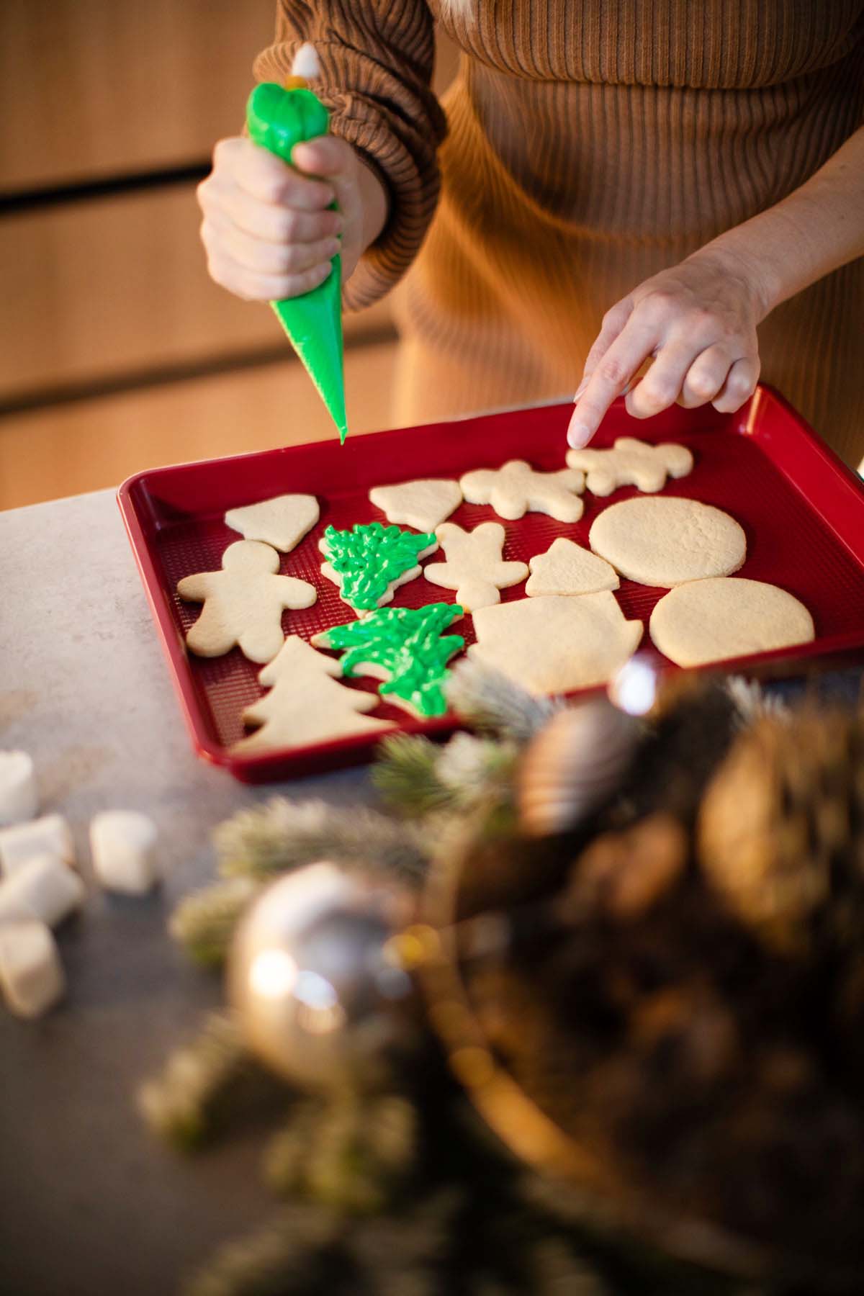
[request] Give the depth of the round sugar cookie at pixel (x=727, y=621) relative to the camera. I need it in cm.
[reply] 73.2 centimetres
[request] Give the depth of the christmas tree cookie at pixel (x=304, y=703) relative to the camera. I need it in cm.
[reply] 68.9 centimetres
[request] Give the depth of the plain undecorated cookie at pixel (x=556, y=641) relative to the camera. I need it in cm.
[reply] 72.5 centimetres
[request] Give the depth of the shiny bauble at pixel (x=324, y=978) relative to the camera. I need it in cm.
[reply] 49.4 centimetres
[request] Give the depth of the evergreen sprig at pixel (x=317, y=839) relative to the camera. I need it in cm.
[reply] 57.0 centimetres
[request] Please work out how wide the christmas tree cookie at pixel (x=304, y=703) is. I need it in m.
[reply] 0.056 metres
